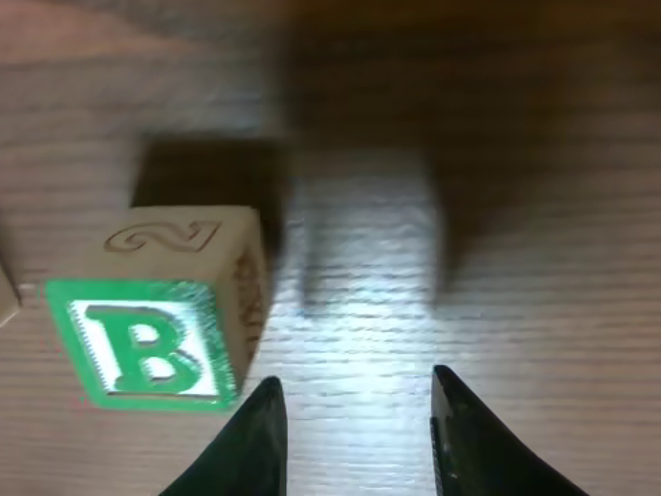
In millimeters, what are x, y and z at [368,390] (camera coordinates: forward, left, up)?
(120, -10, -38)

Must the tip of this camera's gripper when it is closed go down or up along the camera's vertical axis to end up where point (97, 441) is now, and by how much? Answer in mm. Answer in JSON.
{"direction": "down", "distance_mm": 26}

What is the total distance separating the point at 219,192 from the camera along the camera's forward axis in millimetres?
97

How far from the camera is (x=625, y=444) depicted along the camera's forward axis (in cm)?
12.0

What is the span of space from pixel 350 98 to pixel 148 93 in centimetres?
4.0

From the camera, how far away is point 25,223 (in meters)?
0.106

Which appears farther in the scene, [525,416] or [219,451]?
[525,416]

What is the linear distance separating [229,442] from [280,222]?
0.155ft

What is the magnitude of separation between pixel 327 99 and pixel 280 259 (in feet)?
0.123

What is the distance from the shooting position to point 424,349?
0.111 m

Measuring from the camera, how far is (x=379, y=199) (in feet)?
0.308

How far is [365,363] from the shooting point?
0.115m

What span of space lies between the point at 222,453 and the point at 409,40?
7.4 cm

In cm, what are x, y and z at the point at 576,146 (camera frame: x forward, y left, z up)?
(8.5, -4.8, 2.0)

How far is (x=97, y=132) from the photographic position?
0.307ft

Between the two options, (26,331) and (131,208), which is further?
(26,331)

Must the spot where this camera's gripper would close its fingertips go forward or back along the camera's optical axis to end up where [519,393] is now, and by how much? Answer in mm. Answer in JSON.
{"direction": "forward", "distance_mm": 20}

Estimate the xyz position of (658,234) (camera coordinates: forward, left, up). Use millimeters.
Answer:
(91, -69, 3)

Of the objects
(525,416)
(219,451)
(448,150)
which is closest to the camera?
(219,451)

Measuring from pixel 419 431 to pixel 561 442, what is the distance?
0.040 meters

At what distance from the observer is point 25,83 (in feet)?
0.296

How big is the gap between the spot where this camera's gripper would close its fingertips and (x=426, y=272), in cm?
3.5

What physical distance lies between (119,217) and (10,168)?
29 millimetres

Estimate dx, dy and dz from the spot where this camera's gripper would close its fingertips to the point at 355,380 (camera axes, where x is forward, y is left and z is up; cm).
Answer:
(2.4, -0.4, -0.1)

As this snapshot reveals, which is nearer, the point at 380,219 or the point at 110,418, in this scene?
the point at 380,219

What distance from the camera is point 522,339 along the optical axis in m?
0.107

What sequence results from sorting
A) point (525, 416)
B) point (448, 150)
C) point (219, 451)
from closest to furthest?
point (219, 451) < point (448, 150) < point (525, 416)
